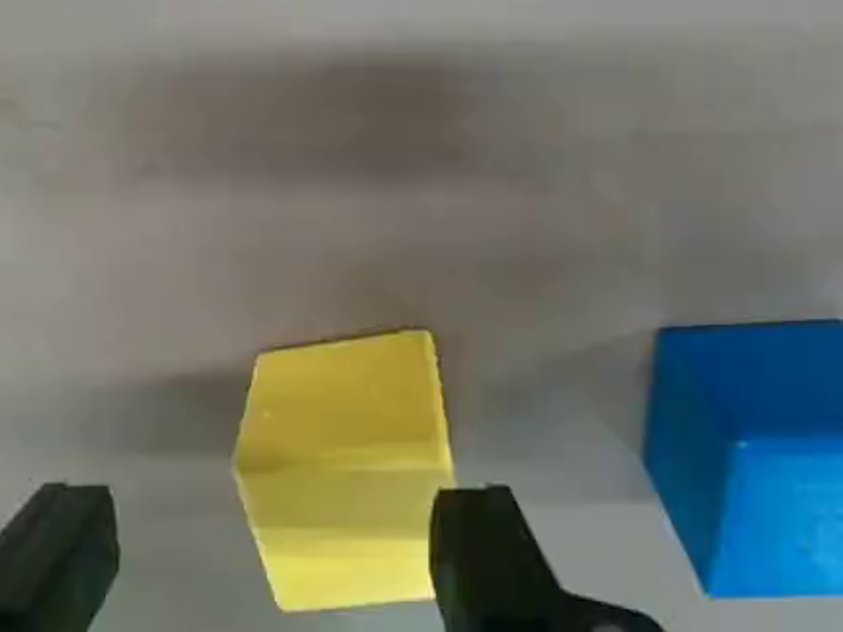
For the log: distance between the blue cube at [784, 456] and the yellow cube at [344, 463], in meters? Number only.
Answer:
0.094
In the real world, how wide is the yellow cube at [344, 463], in meters? Number only.
Answer:
0.048
From this vantage point, how far off is the yellow cube at [344, 463], in meters? Number only.
Answer:
0.162
If I'm looking through this camera, how far away is the blue cube at [784, 456], in meters? Number only.
Answer:
0.158
